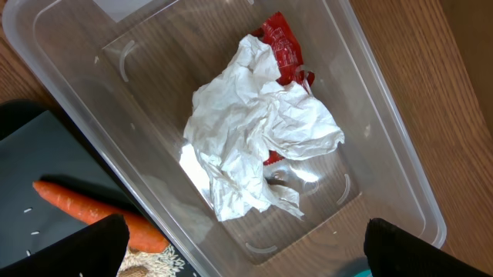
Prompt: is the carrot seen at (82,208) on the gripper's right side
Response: No.

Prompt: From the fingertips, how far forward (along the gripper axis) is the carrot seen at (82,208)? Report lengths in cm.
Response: 10.5 cm or so.

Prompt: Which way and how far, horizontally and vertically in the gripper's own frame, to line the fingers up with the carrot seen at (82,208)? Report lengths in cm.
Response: You'd move 15.1 cm left and 8.5 cm down.

